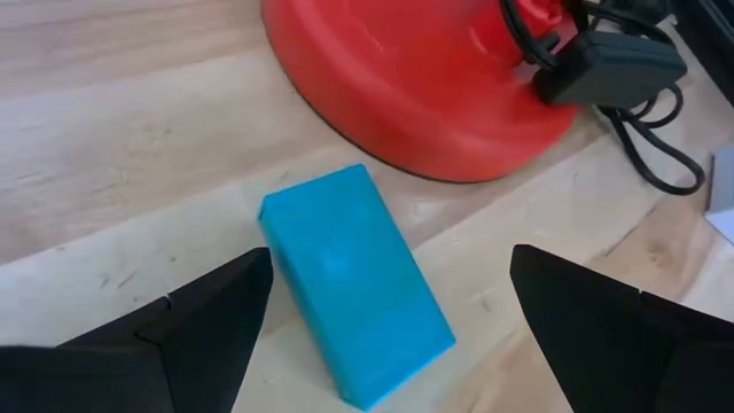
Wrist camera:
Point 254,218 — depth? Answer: It's about 11.6 centimeters away.
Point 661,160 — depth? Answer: It's about 21.3 centimeters away.
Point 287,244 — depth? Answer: It's about 10.1 centimeters away.
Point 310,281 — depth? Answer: It's about 10.0 centimeters away.
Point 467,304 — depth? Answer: It's about 13.4 centimeters away.
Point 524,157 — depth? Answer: It's about 14.6 centimeters away.
